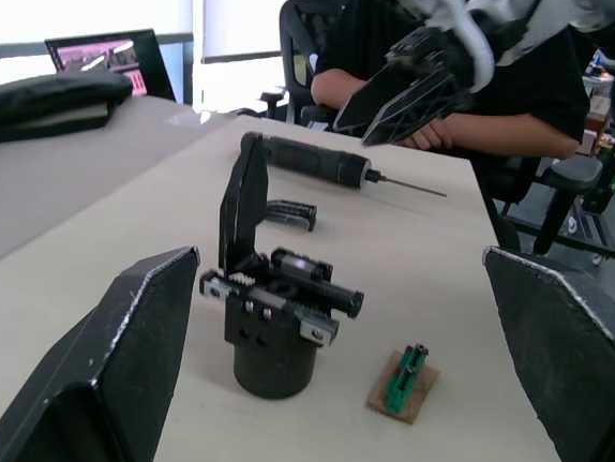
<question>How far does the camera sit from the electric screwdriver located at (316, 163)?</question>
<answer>0.518 m</answer>
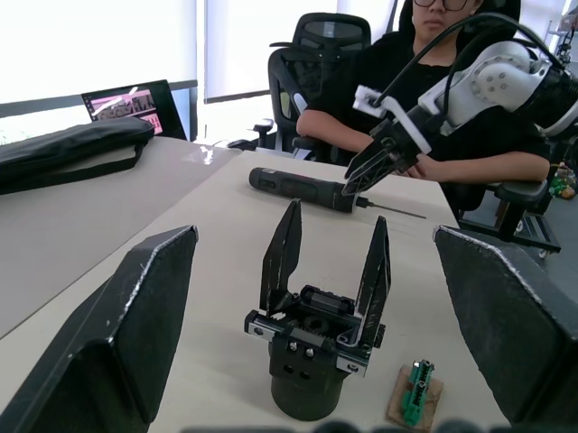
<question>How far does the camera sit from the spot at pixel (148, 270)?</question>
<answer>0.071 m</answer>
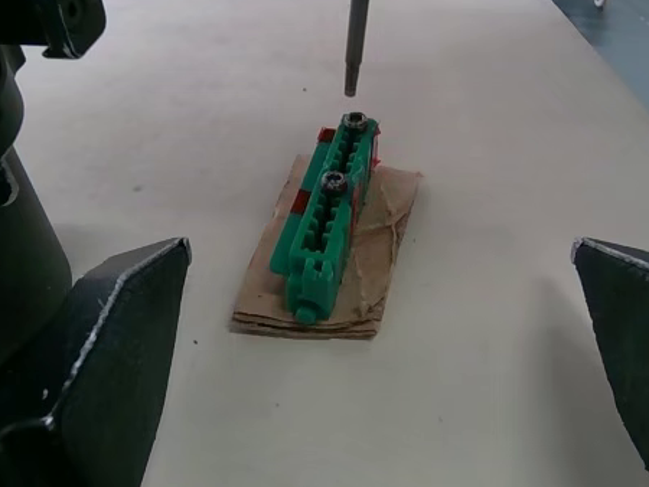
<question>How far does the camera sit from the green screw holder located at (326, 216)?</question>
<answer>0.111 m</answer>
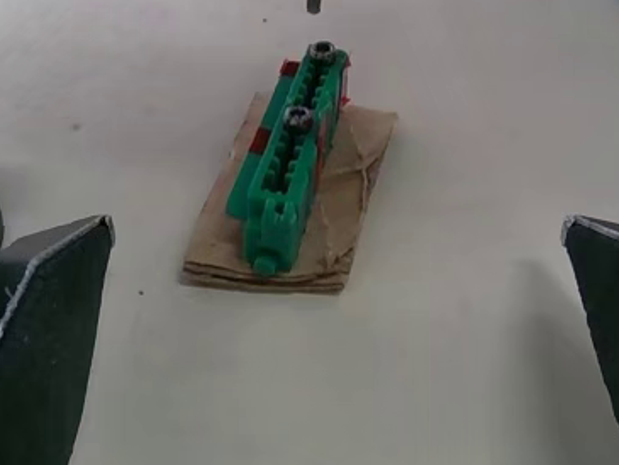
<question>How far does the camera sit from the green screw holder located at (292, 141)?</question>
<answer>0.118 m</answer>
